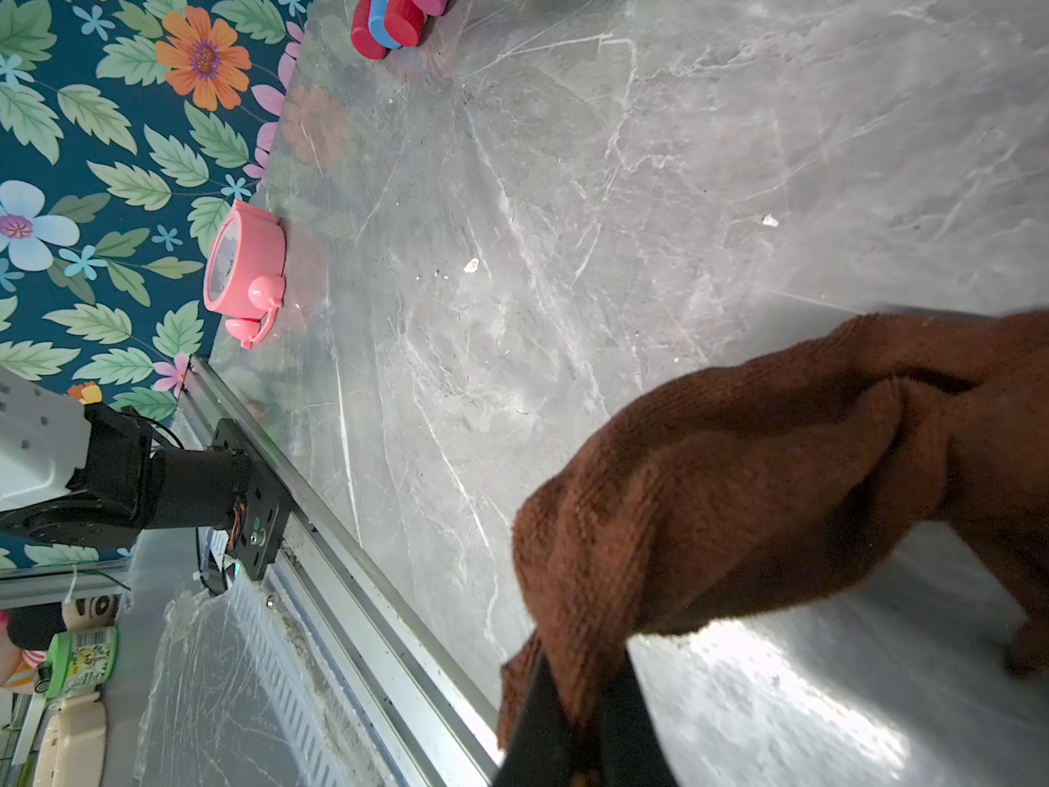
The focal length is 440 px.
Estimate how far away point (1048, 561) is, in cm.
10.4
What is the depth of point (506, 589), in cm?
21.7
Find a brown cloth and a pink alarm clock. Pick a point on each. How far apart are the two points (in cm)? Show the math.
Brown cloth: at (886, 461), depth ≈ 11.1 cm
Pink alarm clock: at (243, 293), depth ≈ 45.7 cm
Gap in the image plane ≈ 43.1 cm
Depth gap = 45.7 - 11.1 = 34.6 cm
Distance = √(gap in the image plane² + depth gap²) = √(43.1² + 34.6²) = 55.3 cm
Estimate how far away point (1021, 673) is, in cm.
11.2
